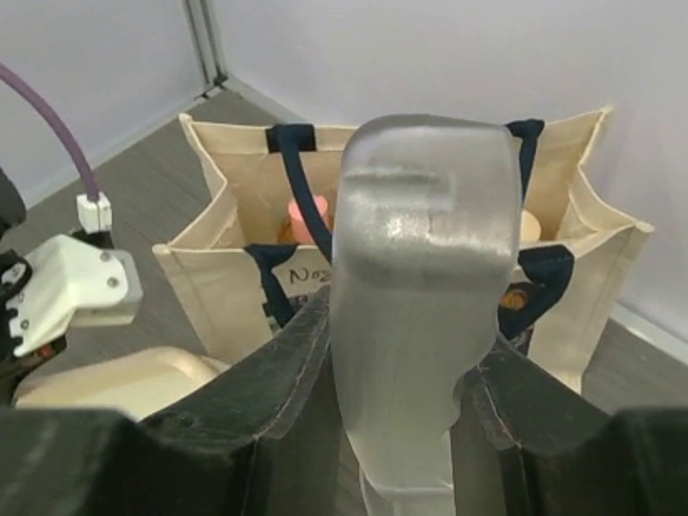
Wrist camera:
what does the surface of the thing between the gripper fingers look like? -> it's smooth, shiny and see-through grey with some bright reflections.
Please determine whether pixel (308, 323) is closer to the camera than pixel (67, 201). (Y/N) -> Y.
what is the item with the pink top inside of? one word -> bag
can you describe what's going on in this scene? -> a dark gripper is holding up a cloudy see-through plastic object in front of an open cream tote with navy handles. there's some white and black equipment with a purple cable on the left, and a cream-coloured item below it. the floor is grey and the walls behind are pale.
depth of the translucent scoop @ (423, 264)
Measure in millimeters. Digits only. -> 72
